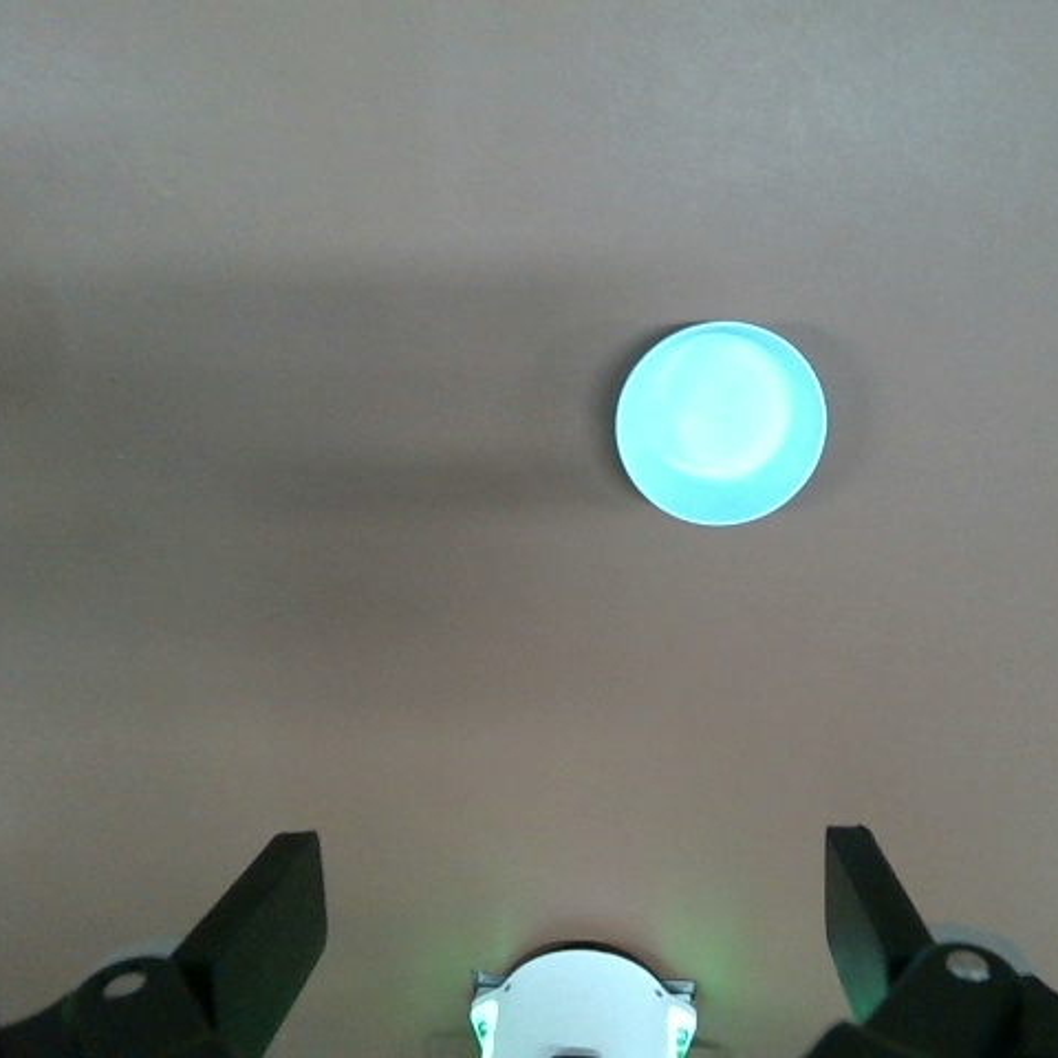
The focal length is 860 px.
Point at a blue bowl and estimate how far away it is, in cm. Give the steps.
Position in the image: (721, 408)
Endpoints: (616, 424), (825, 424)
Size in the image = 825 - 616 = 209 px
True size: about 12.2 cm
Distance = focal length * true size / size in the image = 860 * 12.2 / 209 = 50.2 cm
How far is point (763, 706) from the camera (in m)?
0.605
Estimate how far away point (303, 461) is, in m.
0.545
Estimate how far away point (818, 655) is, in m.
0.588
